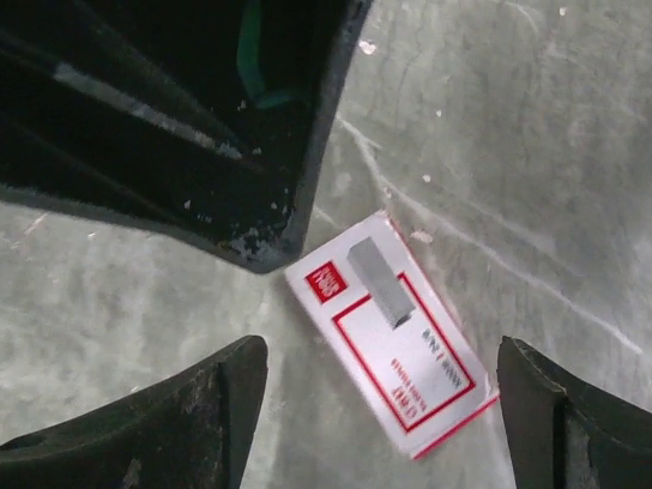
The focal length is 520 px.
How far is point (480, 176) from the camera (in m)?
0.181
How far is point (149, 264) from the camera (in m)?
0.168
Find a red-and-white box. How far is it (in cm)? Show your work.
Pixel: (360, 284)
Edge pixels: (332, 240), (455, 432)
Span in pixels = √((455 - 332)² + (432 - 240)²) = 228 px
Real span ≈ 7.1 cm
Distance = focal length × real span / span in pixels = 520 × 7.1 / 228 = 16.2 cm
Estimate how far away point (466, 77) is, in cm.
18.1
